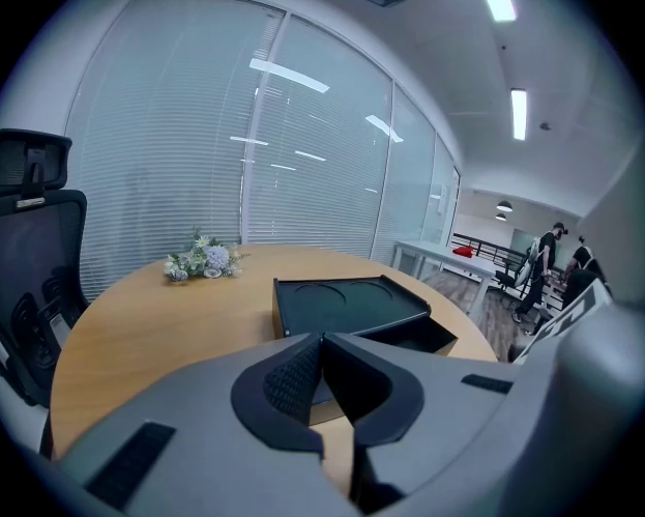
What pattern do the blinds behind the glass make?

The blinds make a pattern of thin horizontal lines.

Along the viewing direction, how far away is point 267,179? Roughly is fine. Reply in plain English.

Looking through the camera, point 267,179 is about 72 centimeters away.

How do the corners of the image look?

Dark, with a fisheye-style vignette

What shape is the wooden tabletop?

Rounded, like a circle or oval

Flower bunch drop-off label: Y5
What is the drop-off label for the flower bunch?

The drop-off label for the flower bunch is Y5.

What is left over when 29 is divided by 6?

The remainder is 5, because 6 times 4 is 24.

